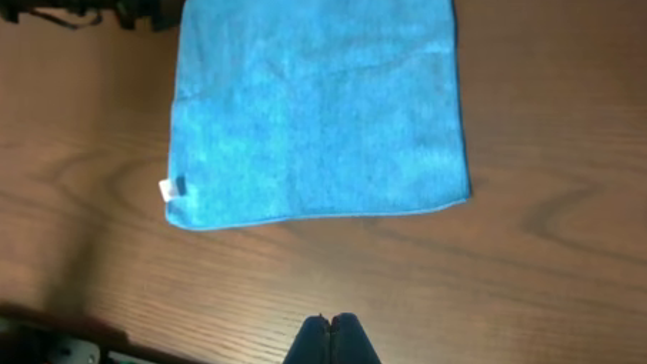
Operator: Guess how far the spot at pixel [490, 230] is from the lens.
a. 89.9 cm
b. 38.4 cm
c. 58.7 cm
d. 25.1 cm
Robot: b
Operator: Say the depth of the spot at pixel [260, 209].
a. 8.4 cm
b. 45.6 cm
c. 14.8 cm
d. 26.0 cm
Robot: b
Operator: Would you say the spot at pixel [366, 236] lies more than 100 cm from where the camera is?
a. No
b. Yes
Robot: a
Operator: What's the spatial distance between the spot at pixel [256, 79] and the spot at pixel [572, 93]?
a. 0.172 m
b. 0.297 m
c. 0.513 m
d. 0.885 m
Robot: b
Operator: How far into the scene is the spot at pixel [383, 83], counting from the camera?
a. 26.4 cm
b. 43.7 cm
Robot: b
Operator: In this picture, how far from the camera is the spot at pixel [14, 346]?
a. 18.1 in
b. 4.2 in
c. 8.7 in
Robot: a
